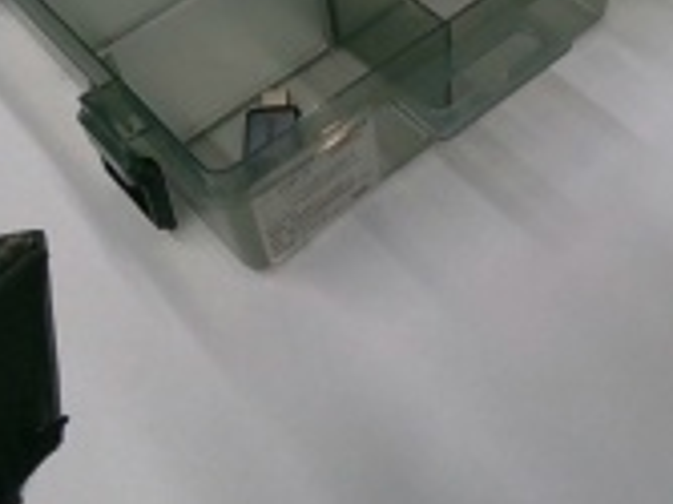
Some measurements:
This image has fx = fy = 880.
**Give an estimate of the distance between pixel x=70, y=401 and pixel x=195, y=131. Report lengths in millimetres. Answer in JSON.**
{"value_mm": 76}

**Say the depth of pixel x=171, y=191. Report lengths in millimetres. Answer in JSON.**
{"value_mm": 226}

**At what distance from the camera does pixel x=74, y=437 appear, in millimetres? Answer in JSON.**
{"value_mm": 197}

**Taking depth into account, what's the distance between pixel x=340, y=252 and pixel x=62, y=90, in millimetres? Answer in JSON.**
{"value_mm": 101}

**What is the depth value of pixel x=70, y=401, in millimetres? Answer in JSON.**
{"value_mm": 202}

